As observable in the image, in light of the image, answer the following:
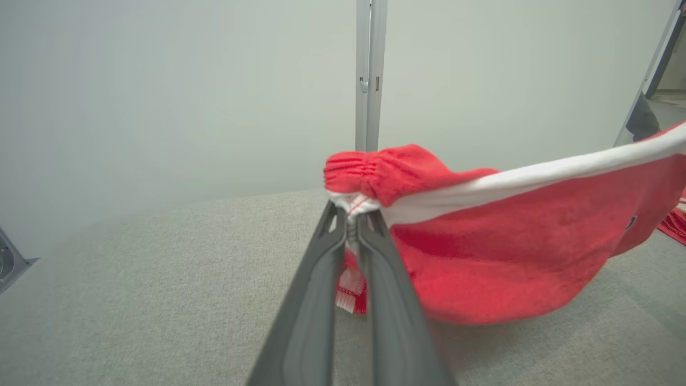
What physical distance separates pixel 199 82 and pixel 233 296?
52.0 cm

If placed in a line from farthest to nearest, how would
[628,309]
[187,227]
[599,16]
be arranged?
[599,16] > [187,227] > [628,309]

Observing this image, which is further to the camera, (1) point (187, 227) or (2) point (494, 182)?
(1) point (187, 227)

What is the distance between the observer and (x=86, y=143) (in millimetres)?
587

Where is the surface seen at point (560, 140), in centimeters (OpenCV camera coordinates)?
(73.7, -14.4, 87.4)

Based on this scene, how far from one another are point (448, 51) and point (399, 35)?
5.71 inches

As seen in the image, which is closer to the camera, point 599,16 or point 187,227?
point 187,227

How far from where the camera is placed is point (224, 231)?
0.336m

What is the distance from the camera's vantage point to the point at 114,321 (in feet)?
0.743

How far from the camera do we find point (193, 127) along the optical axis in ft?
2.042

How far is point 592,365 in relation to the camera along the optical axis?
189mm

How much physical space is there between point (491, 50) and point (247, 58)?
0.625 m

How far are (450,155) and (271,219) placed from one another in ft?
2.136

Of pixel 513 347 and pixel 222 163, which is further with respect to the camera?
pixel 222 163

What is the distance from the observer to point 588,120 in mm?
862

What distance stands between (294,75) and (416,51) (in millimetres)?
310

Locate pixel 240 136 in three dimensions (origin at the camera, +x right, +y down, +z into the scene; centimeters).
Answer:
(-26.2, -11.6, 65.7)

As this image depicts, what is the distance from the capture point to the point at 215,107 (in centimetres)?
61.2

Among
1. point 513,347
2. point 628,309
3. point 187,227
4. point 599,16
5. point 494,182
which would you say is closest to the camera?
point 494,182

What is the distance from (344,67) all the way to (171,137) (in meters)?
0.453

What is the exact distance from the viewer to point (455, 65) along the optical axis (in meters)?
0.692

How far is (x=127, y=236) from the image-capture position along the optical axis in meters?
0.340

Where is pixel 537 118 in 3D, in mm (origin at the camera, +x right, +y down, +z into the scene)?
(614, -206, 818)
